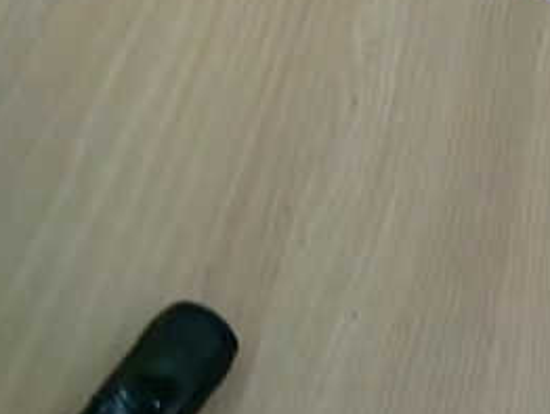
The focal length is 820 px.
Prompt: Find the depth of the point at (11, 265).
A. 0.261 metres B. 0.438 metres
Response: A.

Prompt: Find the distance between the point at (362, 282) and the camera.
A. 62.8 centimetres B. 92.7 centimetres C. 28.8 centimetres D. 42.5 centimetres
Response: C.

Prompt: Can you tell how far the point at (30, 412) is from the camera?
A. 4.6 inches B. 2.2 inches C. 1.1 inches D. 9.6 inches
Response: D.

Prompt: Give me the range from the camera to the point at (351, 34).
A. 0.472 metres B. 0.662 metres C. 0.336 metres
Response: C.

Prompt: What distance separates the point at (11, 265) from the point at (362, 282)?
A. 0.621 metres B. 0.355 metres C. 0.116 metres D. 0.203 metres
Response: C.

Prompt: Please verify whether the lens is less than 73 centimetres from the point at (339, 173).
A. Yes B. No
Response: A.

